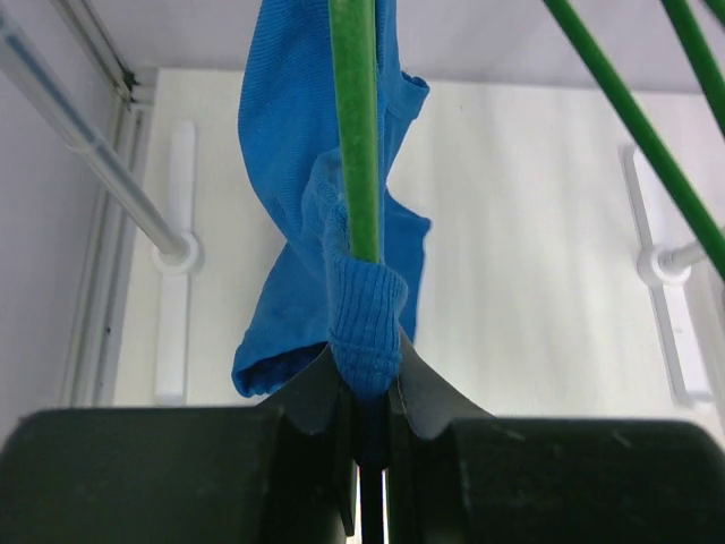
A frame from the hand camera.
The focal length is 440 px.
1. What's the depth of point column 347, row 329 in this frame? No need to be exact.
9 centimeters
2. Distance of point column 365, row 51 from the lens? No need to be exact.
7 centimeters
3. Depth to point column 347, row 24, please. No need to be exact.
7 centimeters
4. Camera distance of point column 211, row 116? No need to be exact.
61 centimeters
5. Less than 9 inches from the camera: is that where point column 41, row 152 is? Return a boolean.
false
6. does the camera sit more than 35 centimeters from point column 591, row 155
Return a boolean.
true
